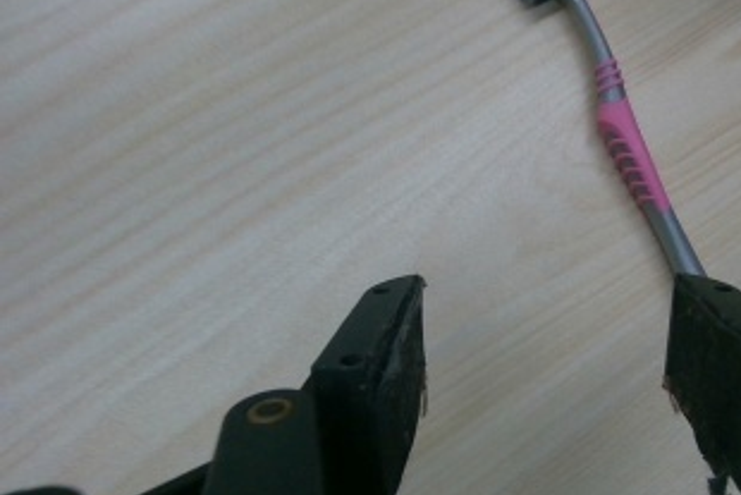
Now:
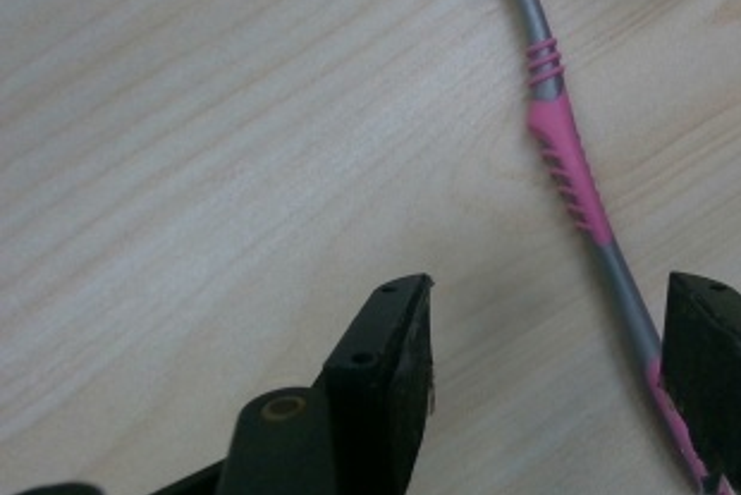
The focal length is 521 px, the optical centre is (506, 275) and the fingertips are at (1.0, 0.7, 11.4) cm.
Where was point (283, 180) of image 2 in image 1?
[401, 163]
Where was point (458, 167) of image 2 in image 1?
[541, 156]
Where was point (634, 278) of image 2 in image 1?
[690, 244]
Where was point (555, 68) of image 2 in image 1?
[617, 80]
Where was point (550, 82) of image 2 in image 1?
[615, 90]
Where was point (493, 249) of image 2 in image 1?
[571, 222]
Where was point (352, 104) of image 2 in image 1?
[457, 108]
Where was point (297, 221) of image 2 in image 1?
[412, 195]
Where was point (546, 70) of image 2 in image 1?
[610, 81]
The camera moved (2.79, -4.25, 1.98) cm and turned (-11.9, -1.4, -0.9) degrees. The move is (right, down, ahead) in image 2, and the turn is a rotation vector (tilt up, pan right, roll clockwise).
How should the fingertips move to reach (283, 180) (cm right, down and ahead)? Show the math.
Match in image 1: (401, 163)
Lens distortion: small
Corrected for the turn = (401, 163) rotated by (11.9, 1.4, 0.9) degrees = (410, 42)
Parallax in y = 42 − 180 = -138 px
Pixels from centre = 42 − 275 = -233 px
Depth = (focal length × move down − pixels from centre × move ahead) ÷ parallax = (521 × (-4.25) − (-233) × 1.98) ÷ (-138) = (-2214.25 − (-461.34)) ÷ (-138) = -1752.91 ÷ (-138) = 12.7 cm
Right of the camera = (x − centre x) × depth ÷ focal length = (283 − 506) × 12.7 ÷ 521 = -5.4 cm
Down from the camera = (y − centre y) × depth ÷ focal length = (180 − 275) × 12.7 ÷ 521 = -2.3 cm
Offset = (right, down, depth) − fingertips = (-5.4, -2.3, 12.7) − (1.0, 0.7, 11.4) = (-6.4, -3.0, 1.3) cm
If I closed now, would that point be between the fingertips? no
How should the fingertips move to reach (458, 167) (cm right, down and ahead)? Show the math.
Match in image 1: (541, 156)
Lens distortion: small
Corrected for the turn = (541, 156) rotated by (11.9, 1.4, 0.9) degrees = (560, 35)
Parallax in y = 35 − 167 = -132 px
Pixels from centre = 35 − 275 = -240 px
Depth = (focal length × move down − pixels from centre × move ahead) ÷ parallax = (521 × (-4.25) − (-240) × 1.98) ÷ (-132) = (-2214.25 − (-475.2)) ÷ (-132) = -1739.05 ÷ (-132) = 13.2 cm
Right of the camera = (x − centre x) × depth ÷ focal length = (458 − 506) × 13.2 ÷ 521 = -1.2 cm
Down from the camera = (y − centre y) × depth ÷ focal length = (167 − 275) × 13.2 ÷ 521 = -2.7 cm
Offset = (right, down, depth) − fingertips = (-1.2, -2.7, 13.2) − (1.0, 0.7, 11.4) = (-2.2, -3.4, 1.8) cm
If I closed now, would that point be between the fingertips? no
